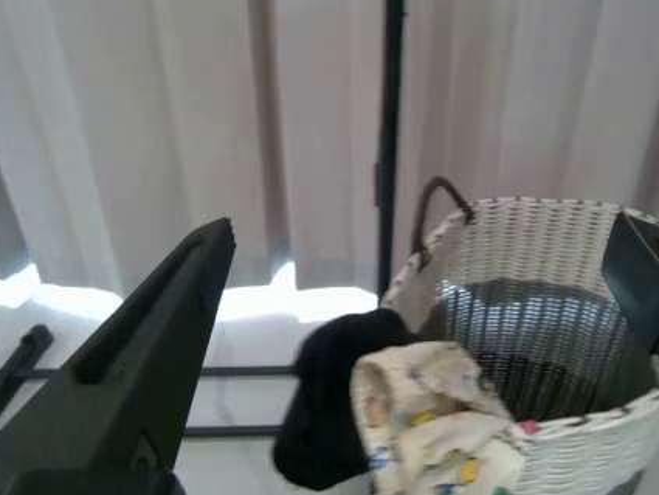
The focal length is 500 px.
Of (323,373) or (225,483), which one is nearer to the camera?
(323,373)

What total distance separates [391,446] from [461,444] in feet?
0.187

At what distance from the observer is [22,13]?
0.975 m

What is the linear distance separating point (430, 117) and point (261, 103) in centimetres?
34.7

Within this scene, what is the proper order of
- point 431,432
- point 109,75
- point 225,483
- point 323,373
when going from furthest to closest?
point 109,75
point 225,483
point 323,373
point 431,432

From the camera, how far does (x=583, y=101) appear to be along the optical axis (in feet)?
3.135

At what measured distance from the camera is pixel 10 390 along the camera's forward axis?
0.990 metres

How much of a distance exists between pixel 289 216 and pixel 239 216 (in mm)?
111

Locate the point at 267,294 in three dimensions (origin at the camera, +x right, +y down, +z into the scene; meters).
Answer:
(-0.141, 0.108, 1.194)

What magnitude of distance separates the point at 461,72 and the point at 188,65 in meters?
0.534

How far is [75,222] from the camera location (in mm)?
1211

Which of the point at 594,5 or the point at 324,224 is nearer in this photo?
the point at 594,5

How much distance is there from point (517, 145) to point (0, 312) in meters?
1.167

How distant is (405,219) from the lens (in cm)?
112.3

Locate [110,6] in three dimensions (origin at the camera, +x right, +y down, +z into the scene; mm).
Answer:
(-395, -439, 946)

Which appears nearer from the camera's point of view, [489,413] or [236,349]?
[489,413]

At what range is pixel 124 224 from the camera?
118.3cm

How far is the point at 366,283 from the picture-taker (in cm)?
120.1

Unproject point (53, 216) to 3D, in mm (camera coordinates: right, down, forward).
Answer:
(-625, -71, 1206)

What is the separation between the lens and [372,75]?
97.5 cm

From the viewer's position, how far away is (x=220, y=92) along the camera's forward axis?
3.349ft

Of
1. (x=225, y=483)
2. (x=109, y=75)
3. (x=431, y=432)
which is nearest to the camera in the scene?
(x=431, y=432)

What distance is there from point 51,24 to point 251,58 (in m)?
0.371
